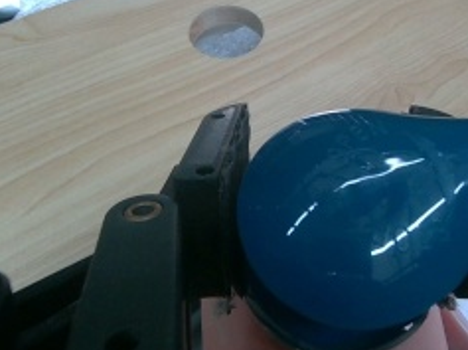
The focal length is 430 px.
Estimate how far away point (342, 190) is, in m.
0.07
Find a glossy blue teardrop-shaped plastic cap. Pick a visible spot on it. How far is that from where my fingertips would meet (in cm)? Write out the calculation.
Where the fingertips would meet: at (325, 155), depth ≈ 11.4 cm
Glossy blue teardrop-shaped plastic cap: at (380, 192), depth ≈ 7.3 cm
Ahead = object depth − fingertip depth = 7.3 − 11.4 = -4.1 cm
Right of the fingertips ≈ 0.6 cm
Down from the fingertips ≈ 0.4 cm
Total distance = √(ahead² + right² + down²) = √((-4.1)² + 0.6² + 0.4²) = 4.2 cm
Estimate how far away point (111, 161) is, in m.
0.23
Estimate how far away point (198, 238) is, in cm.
7.8
